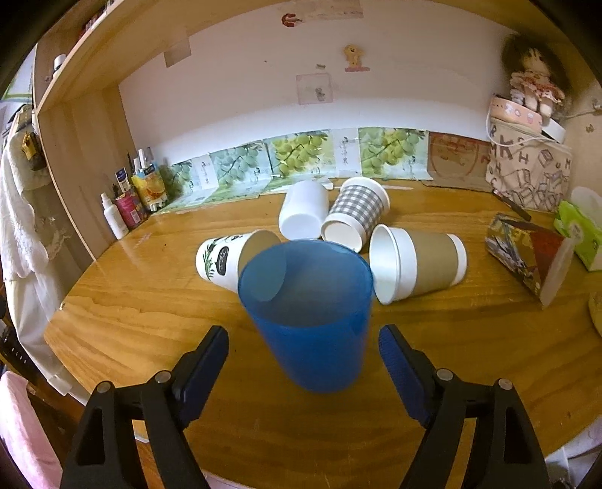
Query: Looking at this photo, what's the depth of pixel (264, 405)?
Result: 15.6 centimetres
Query: How far does the camera sit from pixel (183, 374)?
Result: 7.1 centimetres
Query: Judge whether pixel (280, 404) lies more than 6 centimetres away from the camera. Return a boolean.
Result: true
